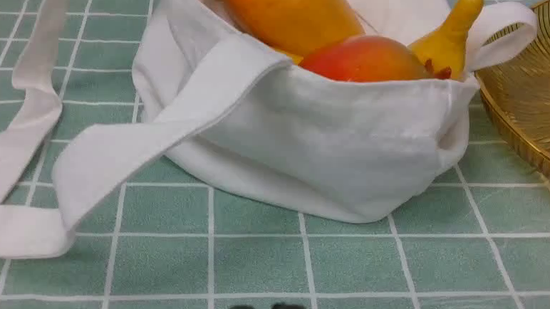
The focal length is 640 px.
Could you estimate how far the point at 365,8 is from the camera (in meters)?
0.432

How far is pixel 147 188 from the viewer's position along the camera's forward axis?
33.7 cm

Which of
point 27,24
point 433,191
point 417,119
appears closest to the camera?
point 417,119

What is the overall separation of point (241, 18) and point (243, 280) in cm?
16.2

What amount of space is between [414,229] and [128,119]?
0.177 meters

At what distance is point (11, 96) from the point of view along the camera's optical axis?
0.392 meters

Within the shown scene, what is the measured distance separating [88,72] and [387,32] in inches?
7.66

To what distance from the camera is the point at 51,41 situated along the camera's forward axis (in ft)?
1.280

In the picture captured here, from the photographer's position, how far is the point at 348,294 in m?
0.293

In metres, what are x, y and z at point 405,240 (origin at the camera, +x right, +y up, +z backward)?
(0.065, -0.043, -0.324)

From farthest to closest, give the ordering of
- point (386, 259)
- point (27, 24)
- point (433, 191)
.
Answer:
point (27, 24) → point (433, 191) → point (386, 259)

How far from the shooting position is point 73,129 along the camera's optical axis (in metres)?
0.372

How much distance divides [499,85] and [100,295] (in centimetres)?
28.6

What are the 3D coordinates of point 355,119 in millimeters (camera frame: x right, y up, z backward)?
(34, 15, -273)

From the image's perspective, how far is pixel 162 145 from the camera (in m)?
0.224

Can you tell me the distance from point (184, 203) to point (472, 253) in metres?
0.147

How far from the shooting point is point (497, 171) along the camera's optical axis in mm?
372

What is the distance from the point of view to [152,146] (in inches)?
8.81

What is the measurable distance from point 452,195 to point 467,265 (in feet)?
0.166

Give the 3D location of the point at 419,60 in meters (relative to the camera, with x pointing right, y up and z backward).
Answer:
(0.068, 0.044, -0.307)

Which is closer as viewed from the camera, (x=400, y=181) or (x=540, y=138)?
(x=400, y=181)

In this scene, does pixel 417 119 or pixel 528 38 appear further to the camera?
pixel 528 38

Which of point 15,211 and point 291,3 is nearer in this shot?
point 15,211
